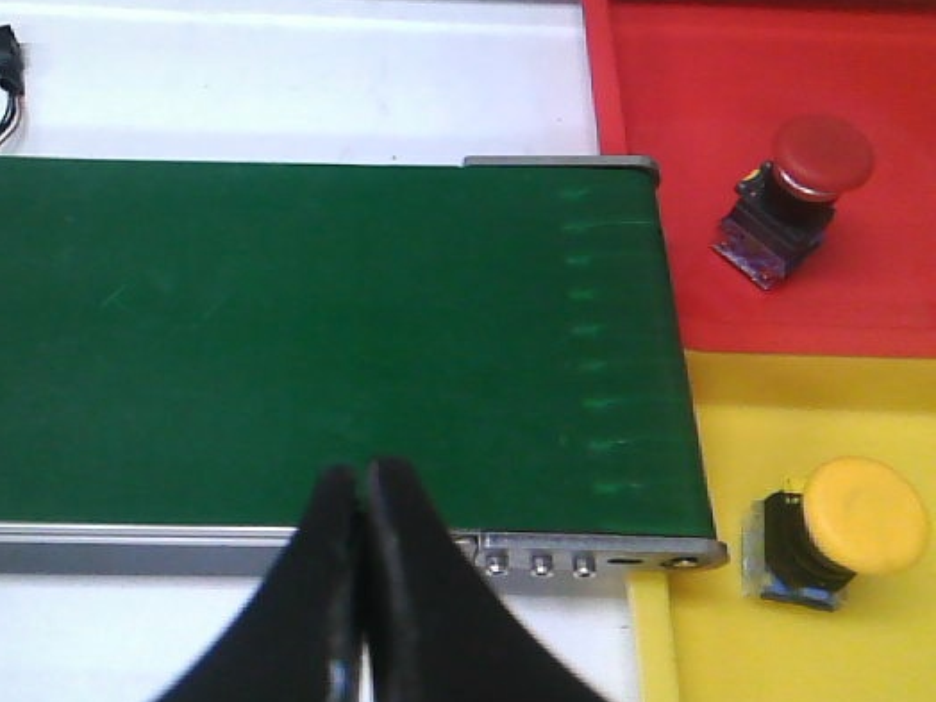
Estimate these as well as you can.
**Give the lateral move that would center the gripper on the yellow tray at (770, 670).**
Approximately 5.8 inches right.

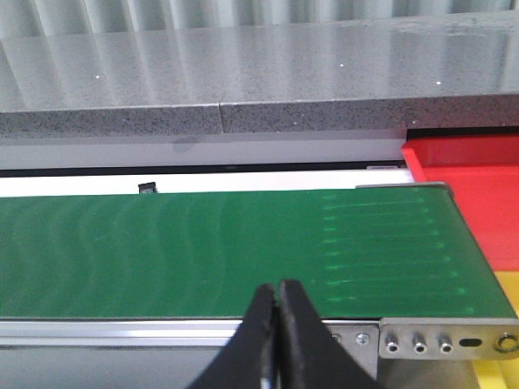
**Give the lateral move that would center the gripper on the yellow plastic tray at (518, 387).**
Approximately 5.8 inches right.

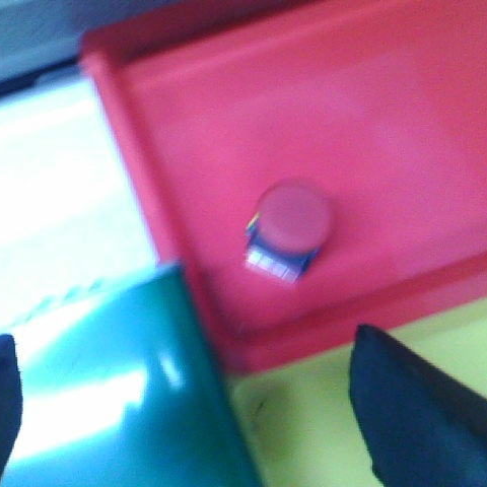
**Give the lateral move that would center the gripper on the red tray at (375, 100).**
Approximately 4.9 inches right.

